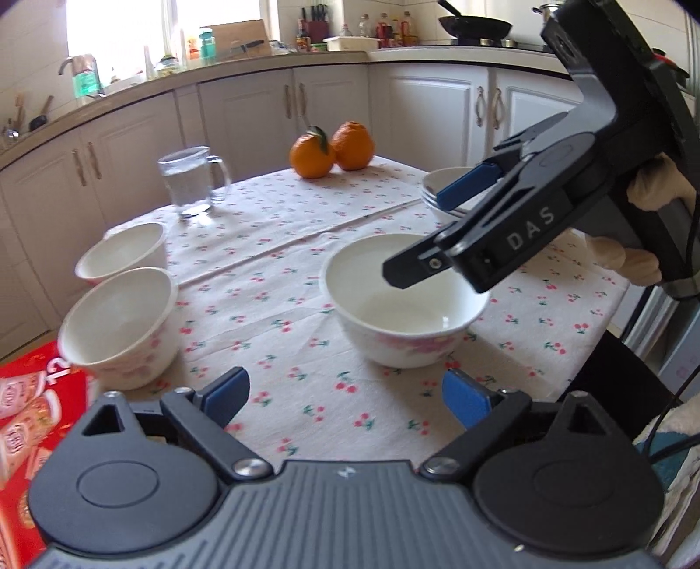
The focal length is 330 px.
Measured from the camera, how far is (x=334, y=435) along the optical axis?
7.03 inches

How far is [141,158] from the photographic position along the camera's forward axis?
913 mm

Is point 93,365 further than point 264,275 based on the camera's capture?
No

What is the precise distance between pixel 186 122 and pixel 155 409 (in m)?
1.193

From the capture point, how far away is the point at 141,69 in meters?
1.031

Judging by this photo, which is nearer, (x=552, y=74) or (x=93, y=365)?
(x=93, y=365)

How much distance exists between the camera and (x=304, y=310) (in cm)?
27.0

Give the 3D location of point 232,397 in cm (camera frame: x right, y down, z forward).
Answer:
(-4.4, 3.9, 11.5)

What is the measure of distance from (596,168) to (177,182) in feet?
1.577

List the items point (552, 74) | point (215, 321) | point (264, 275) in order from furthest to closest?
point (552, 74), point (264, 275), point (215, 321)

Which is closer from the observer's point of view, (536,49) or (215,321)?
(215,321)

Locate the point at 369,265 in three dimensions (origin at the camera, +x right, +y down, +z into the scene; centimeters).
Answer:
(1.7, -2.1, 24.4)

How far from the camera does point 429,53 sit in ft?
2.926

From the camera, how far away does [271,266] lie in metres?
0.327

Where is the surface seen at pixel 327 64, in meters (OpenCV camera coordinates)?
(-0.081, -0.954, 1.110)

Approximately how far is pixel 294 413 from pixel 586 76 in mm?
257

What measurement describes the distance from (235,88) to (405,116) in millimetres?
690

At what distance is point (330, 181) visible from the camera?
1.741 ft

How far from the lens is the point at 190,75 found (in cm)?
83.0

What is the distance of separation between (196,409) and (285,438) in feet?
0.352

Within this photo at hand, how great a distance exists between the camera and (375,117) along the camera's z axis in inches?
52.77

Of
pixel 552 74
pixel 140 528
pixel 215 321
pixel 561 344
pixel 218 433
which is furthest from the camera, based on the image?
pixel 552 74

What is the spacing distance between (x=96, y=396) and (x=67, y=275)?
1.138m
